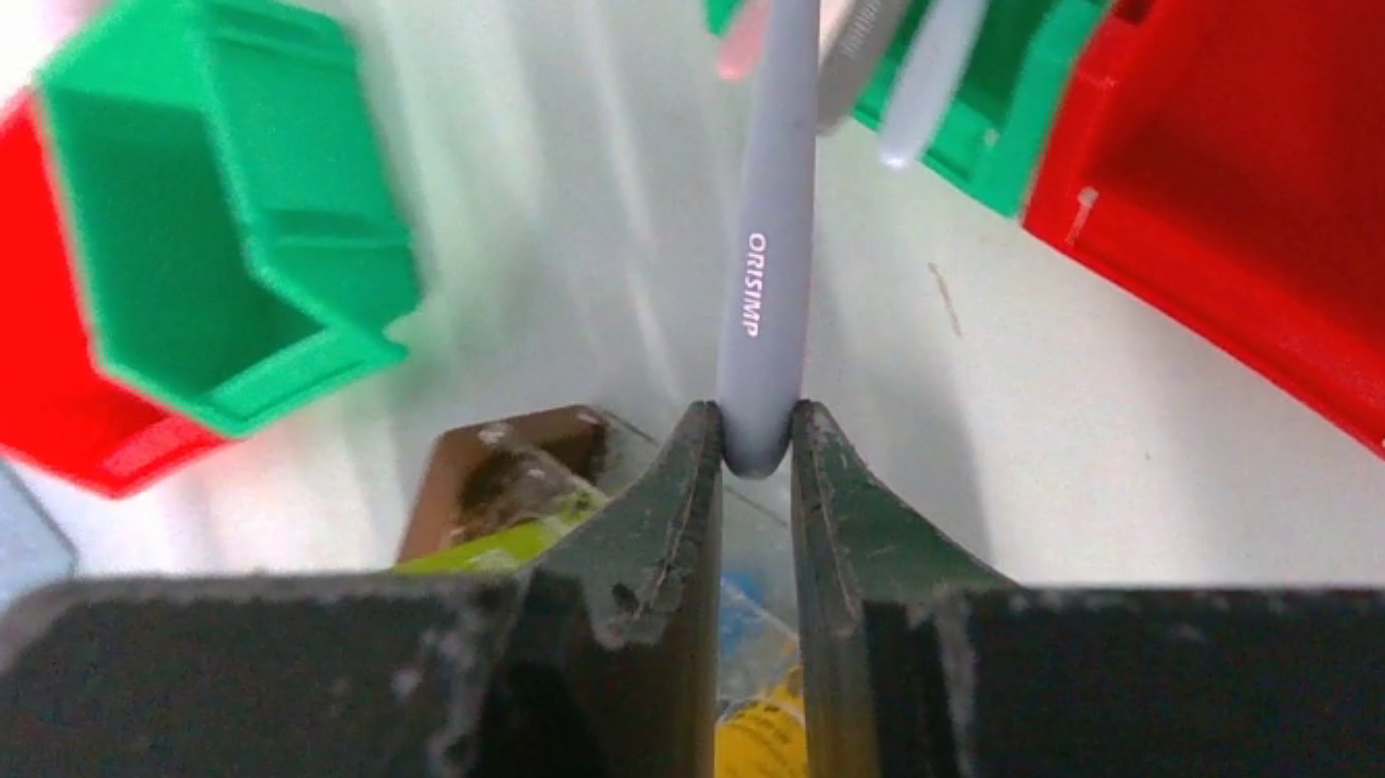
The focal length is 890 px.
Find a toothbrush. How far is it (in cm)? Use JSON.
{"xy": [762, 346], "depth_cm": 14.1}
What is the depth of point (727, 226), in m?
0.322
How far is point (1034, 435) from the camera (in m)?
0.276
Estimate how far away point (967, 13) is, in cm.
23.4
